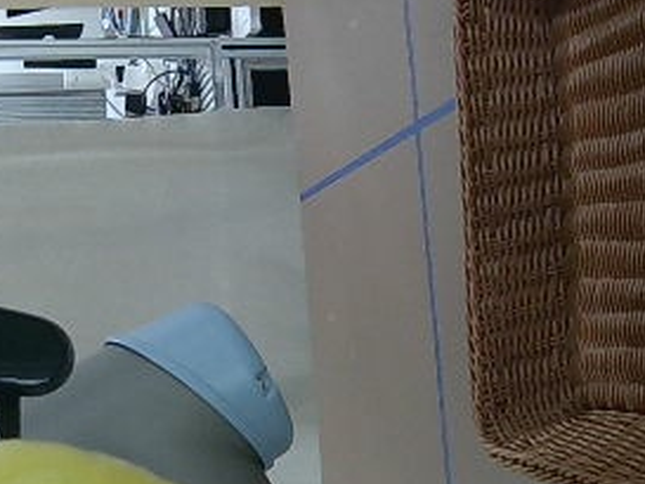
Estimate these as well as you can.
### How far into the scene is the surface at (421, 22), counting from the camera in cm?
99.5 cm

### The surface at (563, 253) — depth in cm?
74.1 cm

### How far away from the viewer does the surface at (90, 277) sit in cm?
170.6 cm

